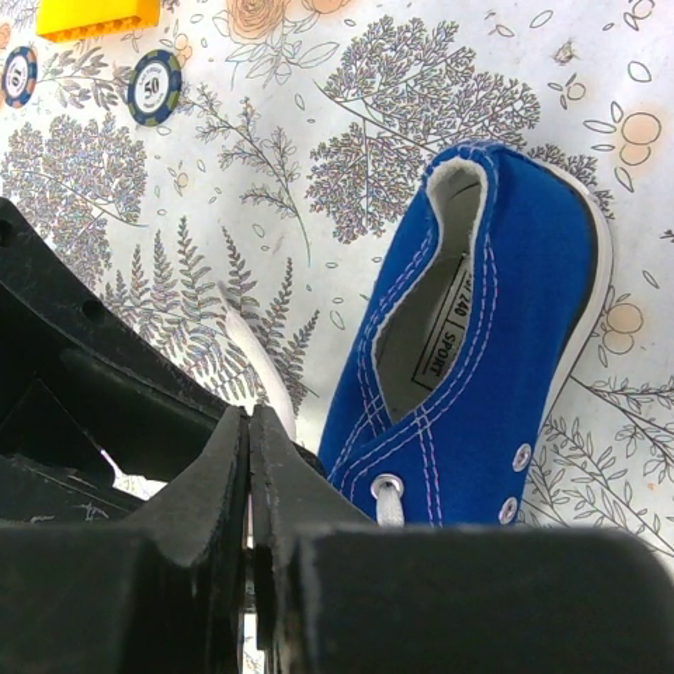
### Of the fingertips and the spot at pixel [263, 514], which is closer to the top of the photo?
the fingertips

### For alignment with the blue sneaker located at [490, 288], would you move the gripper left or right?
right

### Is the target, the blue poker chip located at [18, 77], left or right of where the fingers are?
left

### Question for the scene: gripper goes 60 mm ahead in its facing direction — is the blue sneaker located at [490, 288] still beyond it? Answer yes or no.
no

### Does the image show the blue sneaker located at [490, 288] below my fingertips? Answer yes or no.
no

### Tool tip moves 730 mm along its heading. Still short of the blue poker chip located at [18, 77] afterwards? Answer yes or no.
no

